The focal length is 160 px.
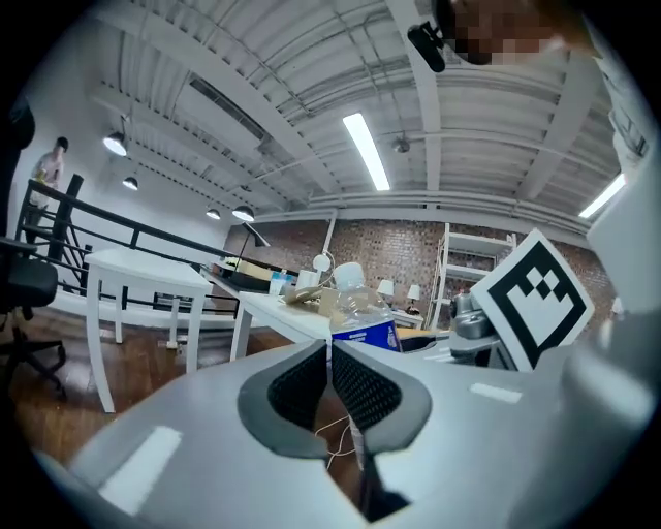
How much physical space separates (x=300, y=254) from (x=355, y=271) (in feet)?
12.080

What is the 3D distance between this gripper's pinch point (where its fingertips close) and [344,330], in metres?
0.014

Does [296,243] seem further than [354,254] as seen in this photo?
Yes

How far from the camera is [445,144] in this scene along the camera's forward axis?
4.847ft

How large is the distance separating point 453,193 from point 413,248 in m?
1.093

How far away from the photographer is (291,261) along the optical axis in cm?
384.8

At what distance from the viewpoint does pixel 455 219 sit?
2.200 meters

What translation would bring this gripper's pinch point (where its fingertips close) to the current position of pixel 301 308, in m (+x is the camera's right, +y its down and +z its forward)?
(-0.154, 0.184, 0.671)

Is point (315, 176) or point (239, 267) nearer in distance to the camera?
point (239, 267)

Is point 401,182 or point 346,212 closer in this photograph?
point 401,182

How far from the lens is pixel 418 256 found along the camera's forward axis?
2422 millimetres

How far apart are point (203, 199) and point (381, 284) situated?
253.88 inches

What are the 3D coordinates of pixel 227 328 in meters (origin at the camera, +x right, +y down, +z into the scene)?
(-1.346, 0.869, 1.764)

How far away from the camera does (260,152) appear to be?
7.175 ft

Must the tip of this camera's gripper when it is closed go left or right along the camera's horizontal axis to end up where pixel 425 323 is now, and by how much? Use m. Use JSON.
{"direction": "right", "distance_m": 1.474}

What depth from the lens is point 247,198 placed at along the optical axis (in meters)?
4.750

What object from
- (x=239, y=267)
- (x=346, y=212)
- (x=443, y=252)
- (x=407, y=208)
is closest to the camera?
(x=239, y=267)

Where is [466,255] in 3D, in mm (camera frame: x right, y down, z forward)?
(2182, -111, 2006)

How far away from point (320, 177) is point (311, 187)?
2.518ft

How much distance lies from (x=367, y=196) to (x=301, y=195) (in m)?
1.674

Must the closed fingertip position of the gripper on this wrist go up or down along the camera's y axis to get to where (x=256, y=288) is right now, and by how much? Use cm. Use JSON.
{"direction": "down", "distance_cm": 12.6}

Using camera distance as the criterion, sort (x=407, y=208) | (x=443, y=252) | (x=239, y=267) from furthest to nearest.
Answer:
1. (x=407, y=208)
2. (x=443, y=252)
3. (x=239, y=267)

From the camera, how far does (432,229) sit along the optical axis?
2389 millimetres

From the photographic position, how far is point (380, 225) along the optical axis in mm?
2912

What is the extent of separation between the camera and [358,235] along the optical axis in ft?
10.188

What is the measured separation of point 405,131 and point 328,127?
1053 millimetres

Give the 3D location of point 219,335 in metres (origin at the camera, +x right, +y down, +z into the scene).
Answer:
(-1.285, 0.853, 1.506)
